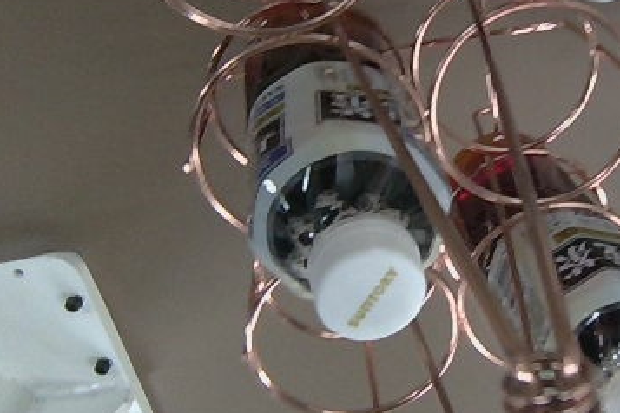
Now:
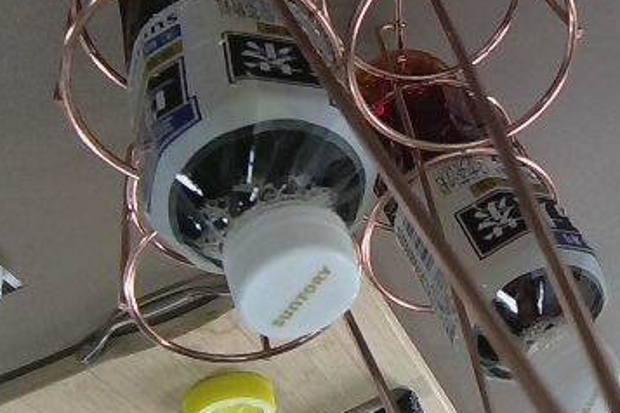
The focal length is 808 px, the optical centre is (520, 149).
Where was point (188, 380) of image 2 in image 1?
out of view
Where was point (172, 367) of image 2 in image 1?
out of view
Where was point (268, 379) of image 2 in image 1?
out of view
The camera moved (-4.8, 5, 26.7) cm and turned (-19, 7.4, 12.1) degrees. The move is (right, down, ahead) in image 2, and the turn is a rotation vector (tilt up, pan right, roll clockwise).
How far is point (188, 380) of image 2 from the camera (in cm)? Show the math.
Match in image 1: out of view, so can't triangulate
Depth ≈ 53.5 cm
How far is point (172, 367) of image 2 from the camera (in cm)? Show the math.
Match in image 1: out of view, so can't triangulate
Depth ≈ 52.1 cm
